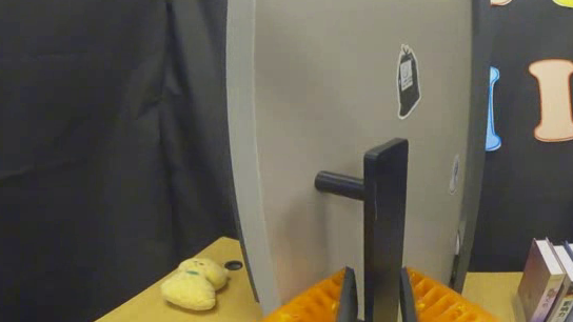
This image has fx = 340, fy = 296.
distance from camera to the yellow toy at pixel (196,284), in centimetres? Reply in plain English. -> In this image, the depth of the yellow toy at pixel (196,284) is roughly 74.6 centimetres.
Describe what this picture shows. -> A gripper with orange parts is in front of a grey door with a black handle, on a wooden table with a yellow plush toy on the left and some books on the right, against dark cloth.
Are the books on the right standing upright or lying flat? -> standing upright
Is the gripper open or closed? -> The gripper is gripping or pressed up close to a black handle, so it's hard to tell whether it is fully closed.
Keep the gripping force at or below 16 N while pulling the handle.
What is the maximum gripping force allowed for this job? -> The maximum gripping force allowed is 16 N.
